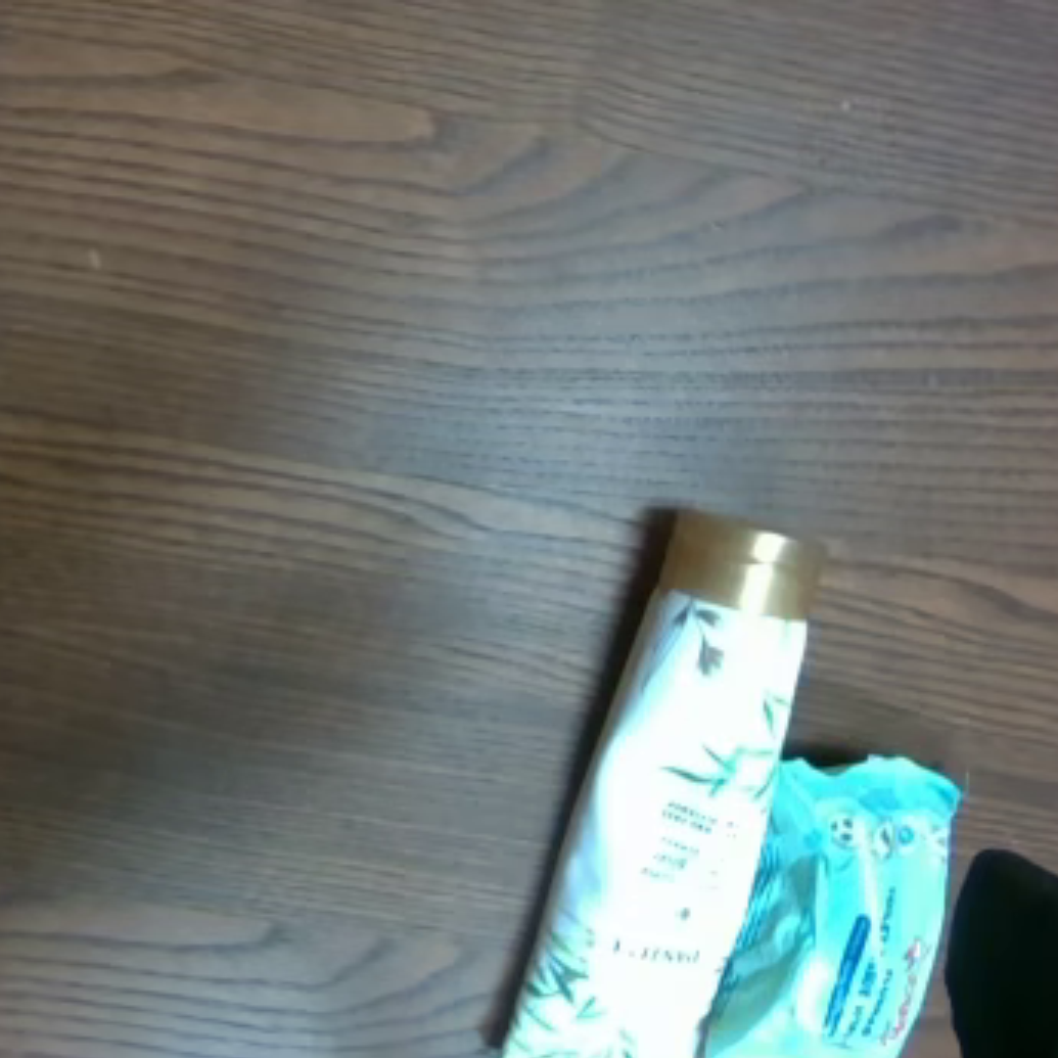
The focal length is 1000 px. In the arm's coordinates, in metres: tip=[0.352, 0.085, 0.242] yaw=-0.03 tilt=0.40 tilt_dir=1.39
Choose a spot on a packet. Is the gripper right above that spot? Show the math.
Packet: pixel (823, 985)
Where the gripper would land: (360, 612)
Gap right in the picture ≈ 0.155 m
Gap up in the picture ≈ -0.120 m
Picture right, in the arm's axes = (cos(yaw), sin(yaw)) = (cos(-0.03), sin(-0.03)) = (1.000, -0.030)
Picture up, in the arm's axes = (-sin(yaw), cos(yaw)) = (0.030, 1.000)
Move = gap right × picture right + gap up × picture up = 0.155 × (1.000, -0.030) + (-0.120) × (0.030, 1.000) = (0.151, -0.125) m
Goal = tip + move = (0.352, 0.085) + (0.151, -0.125) = (0.503, -0.040) m
Distance to move = √(0.151² + (-0.125)²) = 0.196 m
Lined up (within 0.02 m)? 0.196 ≥ 0.02, so no
